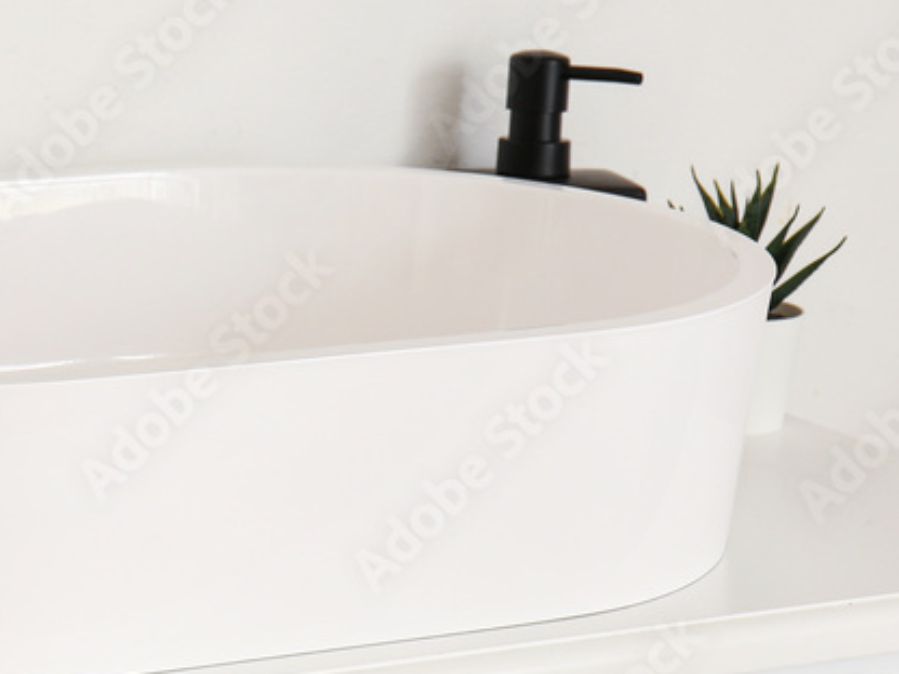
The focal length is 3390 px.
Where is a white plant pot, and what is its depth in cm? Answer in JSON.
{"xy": [774, 370], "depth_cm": 164.9}
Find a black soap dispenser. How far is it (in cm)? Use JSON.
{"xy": [547, 124], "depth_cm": 170.7}
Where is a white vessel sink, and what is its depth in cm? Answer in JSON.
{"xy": [85, 420], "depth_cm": 125.4}
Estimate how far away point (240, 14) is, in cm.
172.1
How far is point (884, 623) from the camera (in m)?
1.39
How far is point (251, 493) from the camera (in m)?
1.29
